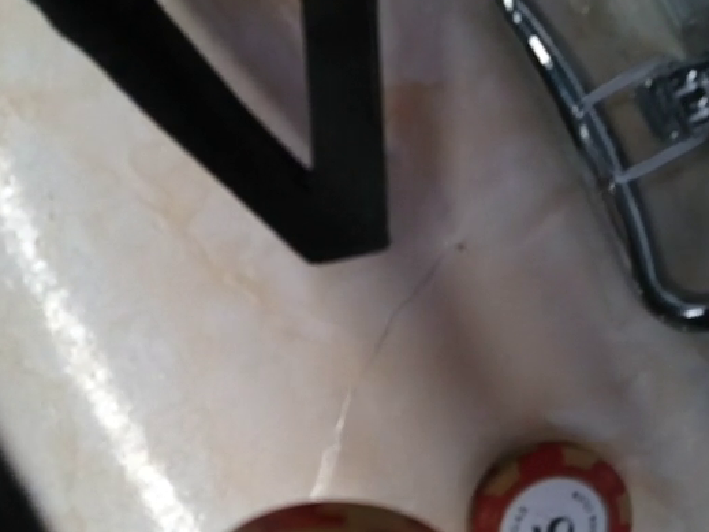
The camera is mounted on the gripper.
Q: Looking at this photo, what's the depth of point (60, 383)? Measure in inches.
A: 6.1 inches
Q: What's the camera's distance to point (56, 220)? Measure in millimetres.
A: 153 millimetres
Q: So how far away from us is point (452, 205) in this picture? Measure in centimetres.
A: 15.7 centimetres
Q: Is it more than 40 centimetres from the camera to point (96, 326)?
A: no
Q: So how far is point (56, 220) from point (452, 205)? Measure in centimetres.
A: 9.1 centimetres
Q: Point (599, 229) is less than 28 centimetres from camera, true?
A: yes
